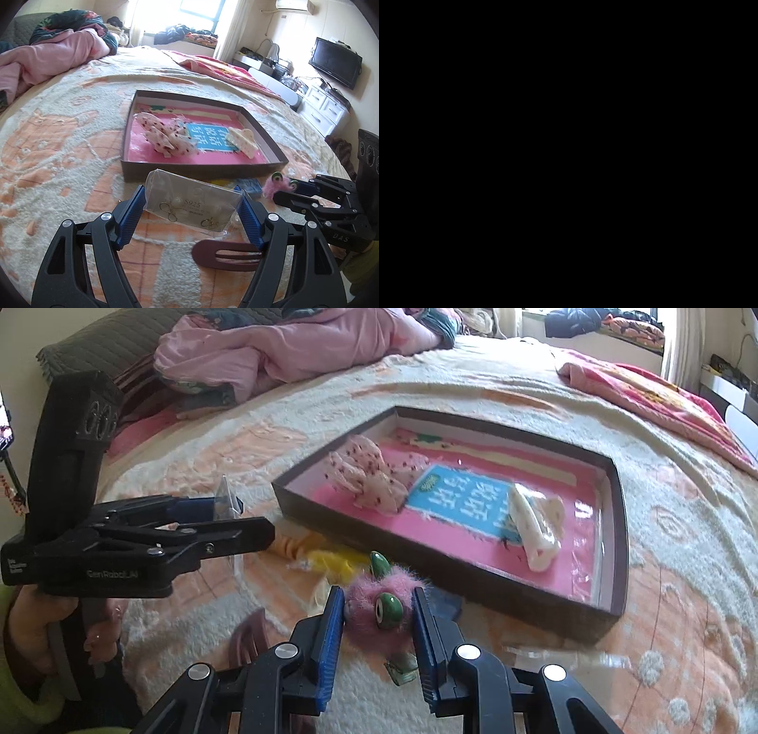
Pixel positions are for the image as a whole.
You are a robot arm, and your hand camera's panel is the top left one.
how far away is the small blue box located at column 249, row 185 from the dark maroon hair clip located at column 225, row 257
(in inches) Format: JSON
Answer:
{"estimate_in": 4}
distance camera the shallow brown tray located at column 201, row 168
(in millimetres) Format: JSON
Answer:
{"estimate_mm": 188}
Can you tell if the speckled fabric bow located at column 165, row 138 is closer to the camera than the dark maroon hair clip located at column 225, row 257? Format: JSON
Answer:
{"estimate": false}
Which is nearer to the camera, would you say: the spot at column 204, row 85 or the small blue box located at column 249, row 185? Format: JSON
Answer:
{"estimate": "small blue box located at column 249, row 185"}
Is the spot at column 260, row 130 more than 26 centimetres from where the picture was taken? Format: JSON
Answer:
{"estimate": true}
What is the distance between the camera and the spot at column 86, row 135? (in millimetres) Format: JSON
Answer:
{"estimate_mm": 215}
